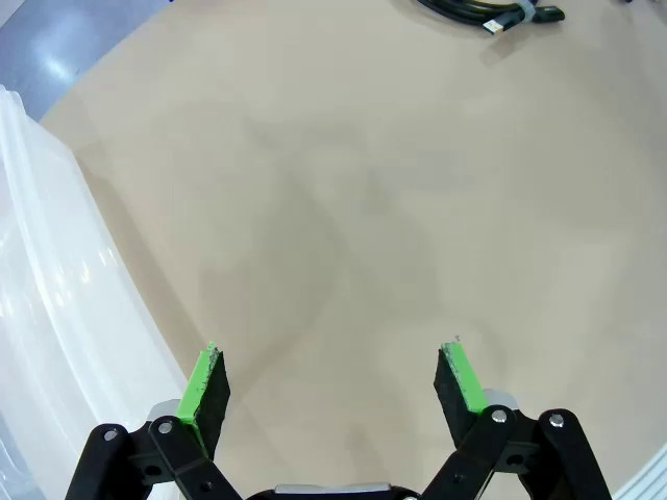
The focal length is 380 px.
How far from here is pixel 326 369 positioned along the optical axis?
0.24m

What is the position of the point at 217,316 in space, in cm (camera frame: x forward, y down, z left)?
(25.4, 4.1, 8.0)

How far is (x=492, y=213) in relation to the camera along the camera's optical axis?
0.780 feet

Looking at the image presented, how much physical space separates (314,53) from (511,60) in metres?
0.16

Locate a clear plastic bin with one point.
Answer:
[52,311]

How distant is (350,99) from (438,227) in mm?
112

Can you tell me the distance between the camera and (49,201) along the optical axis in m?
0.18

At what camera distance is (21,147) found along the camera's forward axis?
0.17 metres

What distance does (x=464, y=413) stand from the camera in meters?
0.11

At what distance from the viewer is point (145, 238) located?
267 mm

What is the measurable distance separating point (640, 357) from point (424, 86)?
0.867ft

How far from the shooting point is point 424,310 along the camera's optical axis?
237mm

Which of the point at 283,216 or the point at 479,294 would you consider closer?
the point at 479,294

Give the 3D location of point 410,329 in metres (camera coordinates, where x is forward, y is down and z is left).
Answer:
(0.237, 0.046, -0.050)

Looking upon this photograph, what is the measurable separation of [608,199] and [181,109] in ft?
1.12

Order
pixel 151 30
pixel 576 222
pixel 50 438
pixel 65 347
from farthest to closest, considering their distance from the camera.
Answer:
pixel 151 30, pixel 50 438, pixel 576 222, pixel 65 347

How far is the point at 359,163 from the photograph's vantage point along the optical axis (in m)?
0.25

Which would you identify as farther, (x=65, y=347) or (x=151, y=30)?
(x=151, y=30)
